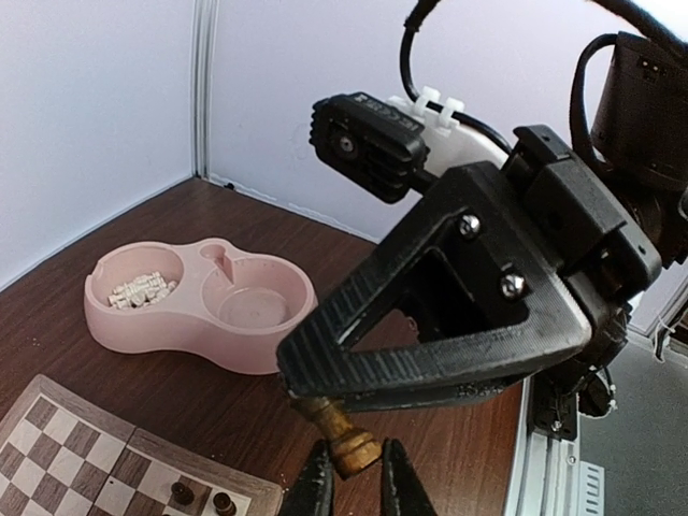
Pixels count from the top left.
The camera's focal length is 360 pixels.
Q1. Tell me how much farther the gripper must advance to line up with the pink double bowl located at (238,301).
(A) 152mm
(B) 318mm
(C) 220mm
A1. B

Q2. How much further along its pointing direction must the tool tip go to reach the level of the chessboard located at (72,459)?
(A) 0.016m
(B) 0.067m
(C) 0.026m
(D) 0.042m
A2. B

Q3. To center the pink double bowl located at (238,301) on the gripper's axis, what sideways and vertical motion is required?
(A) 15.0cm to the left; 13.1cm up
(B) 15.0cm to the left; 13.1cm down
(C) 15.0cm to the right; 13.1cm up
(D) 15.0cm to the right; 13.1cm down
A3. B

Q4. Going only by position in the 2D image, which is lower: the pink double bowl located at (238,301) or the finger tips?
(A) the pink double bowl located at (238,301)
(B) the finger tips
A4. B

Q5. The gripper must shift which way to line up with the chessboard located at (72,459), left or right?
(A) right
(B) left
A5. B

